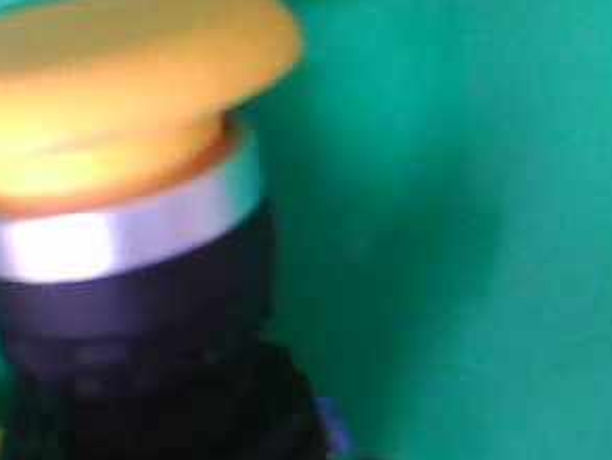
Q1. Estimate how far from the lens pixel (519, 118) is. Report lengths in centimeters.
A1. 12

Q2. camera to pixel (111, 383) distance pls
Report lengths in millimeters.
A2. 89

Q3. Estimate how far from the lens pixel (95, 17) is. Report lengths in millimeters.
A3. 94

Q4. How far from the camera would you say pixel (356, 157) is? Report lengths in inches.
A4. 5

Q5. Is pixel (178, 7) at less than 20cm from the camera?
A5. yes

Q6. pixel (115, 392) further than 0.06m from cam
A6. yes

